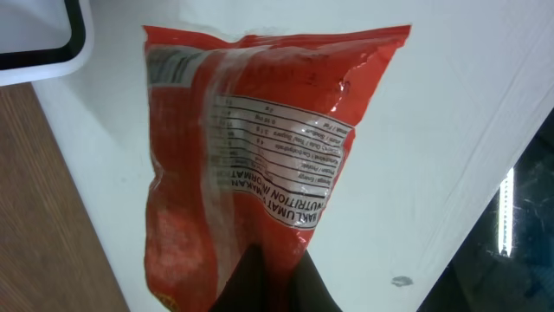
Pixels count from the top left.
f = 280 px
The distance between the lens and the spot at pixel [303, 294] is 62 mm.
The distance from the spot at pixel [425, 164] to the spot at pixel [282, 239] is 173 mm.
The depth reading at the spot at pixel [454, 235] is 242 mm.
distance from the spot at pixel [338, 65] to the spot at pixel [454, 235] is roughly 239 mm
